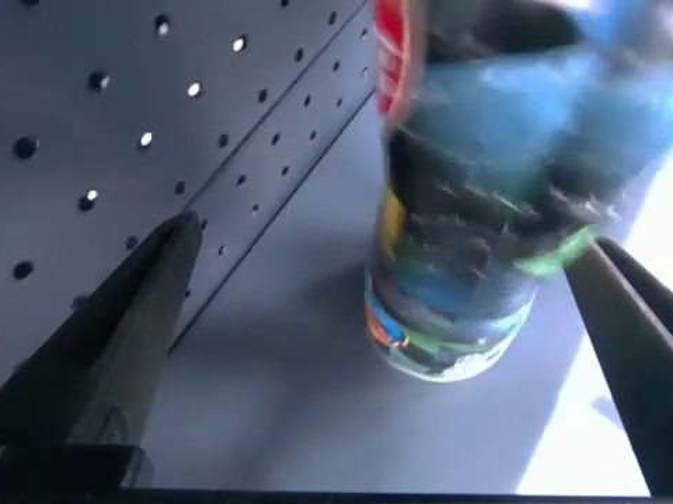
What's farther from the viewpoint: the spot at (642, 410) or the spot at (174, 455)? the spot at (174, 455)
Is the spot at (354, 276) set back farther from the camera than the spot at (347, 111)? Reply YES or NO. NO
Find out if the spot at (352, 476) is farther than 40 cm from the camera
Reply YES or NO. NO
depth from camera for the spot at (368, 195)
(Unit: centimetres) roughly 23.8 cm
